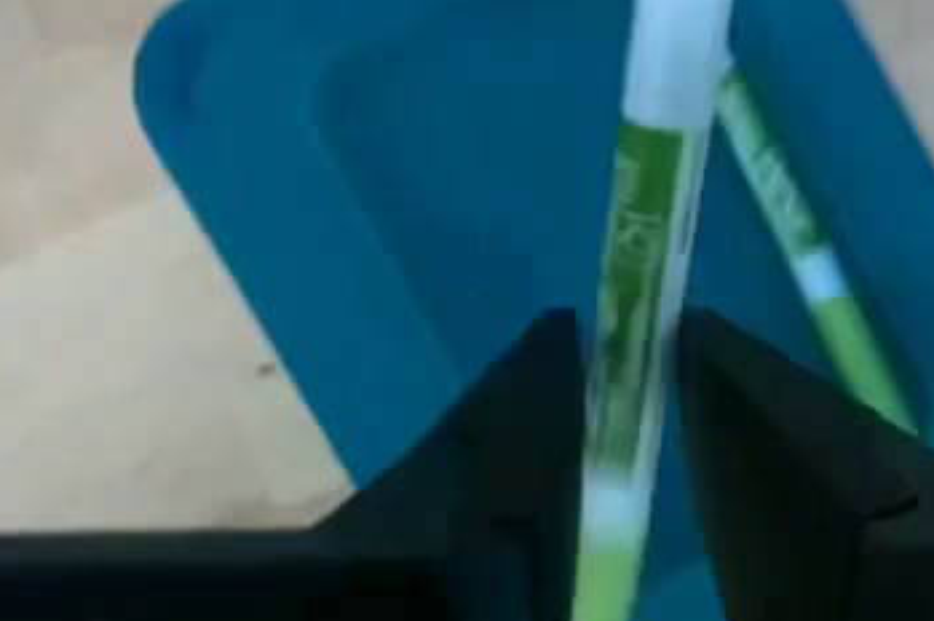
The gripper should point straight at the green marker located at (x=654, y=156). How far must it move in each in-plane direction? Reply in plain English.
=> The end effector points straight at the green marker located at (x=654, y=156) after shifting 0.003 m to the right and 0.025 m up.
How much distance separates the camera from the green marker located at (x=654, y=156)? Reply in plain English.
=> From where the picture was taken, the green marker located at (x=654, y=156) is about 0.100 m away.
